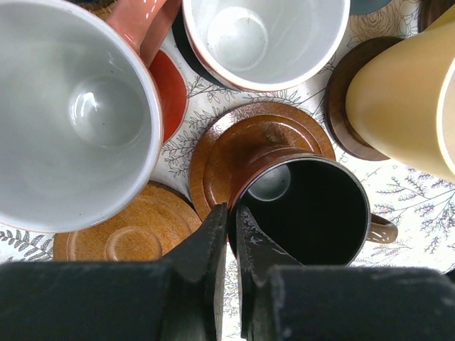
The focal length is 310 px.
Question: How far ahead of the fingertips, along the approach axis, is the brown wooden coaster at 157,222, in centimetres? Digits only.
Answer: 3

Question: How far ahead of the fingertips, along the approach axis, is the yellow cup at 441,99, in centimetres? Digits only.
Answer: 2

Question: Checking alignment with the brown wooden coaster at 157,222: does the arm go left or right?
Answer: left

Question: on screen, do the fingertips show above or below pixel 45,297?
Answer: above

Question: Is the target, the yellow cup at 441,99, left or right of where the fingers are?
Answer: right

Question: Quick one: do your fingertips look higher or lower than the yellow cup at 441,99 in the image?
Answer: lower

